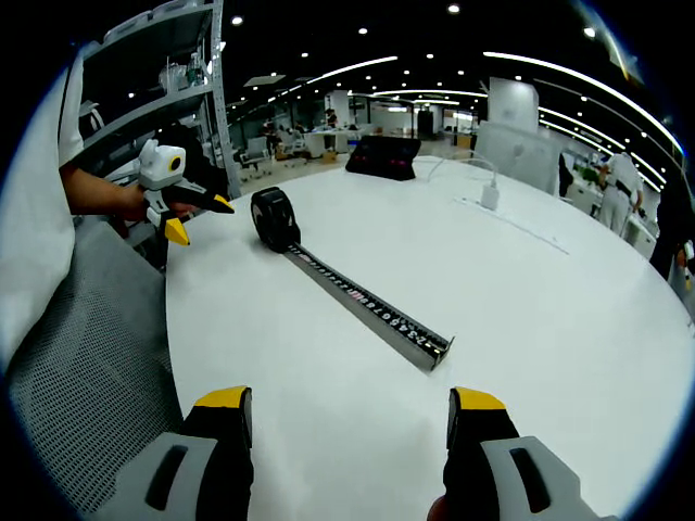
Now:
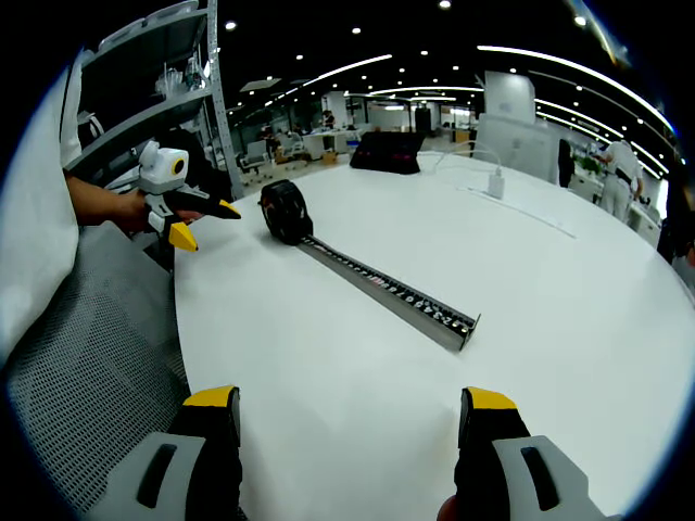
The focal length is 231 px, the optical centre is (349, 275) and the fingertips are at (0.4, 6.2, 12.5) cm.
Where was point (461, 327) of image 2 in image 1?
[434, 348]
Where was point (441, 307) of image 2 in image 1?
[416, 326]
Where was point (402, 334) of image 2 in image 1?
[377, 351]
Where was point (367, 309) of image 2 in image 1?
[346, 323]
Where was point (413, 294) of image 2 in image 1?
[390, 311]
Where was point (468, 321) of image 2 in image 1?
[442, 343]
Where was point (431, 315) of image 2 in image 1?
[406, 334]
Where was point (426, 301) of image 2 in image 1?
[402, 319]
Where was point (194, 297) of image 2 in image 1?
[184, 298]
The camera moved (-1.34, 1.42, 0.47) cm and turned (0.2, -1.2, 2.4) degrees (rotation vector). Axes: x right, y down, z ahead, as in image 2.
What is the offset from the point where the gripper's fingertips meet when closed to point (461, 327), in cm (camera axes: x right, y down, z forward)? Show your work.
Same point in image 1: (434, 348)
Lens distortion: small
Corrected for the turn = (434, 348) rotated by (-0.2, 1.2, -2.4) degrees = (443, 346)
Disparity in y = 346 - 327 = 19 px
Pixels from centre = 346 - 275 = 71 px
Depth = (focal length · move down - pixels from centre · move ahead) / disparity = (231 · 1.42 - 71 · 0.47) / 19 = (328.02 - 33.37) / 19 = 294.65 / 19 = 15.5 cm
Right of the camera ≈ 8.4 cm
Down from the camera ≈ 3.9 cm
From the fingertips = (right, down, depth) - fingertips = (8.4, 3.9, 15.5) - (0.4, 6.2, 12.5) = (8.0, -2.3, 3.0) cm
Is that point where the fingertips would close? no
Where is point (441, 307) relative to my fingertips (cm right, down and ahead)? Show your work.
Same point in image 1: (416, 326)
Lens distortion: too large to triangulate
Depth ≈ 17.6 cm
Right of the camera ≈ 7.4 cm
Down from the camera ≈ 2.6 cm
From the fingertips = (right, down, depth) - fingertips = (7.4, 2.6, 17.6) - (0.4, 6.2, 12.5) = (7.0, -3.6, 5.1) cm
Is that point where the fingertips would close? no
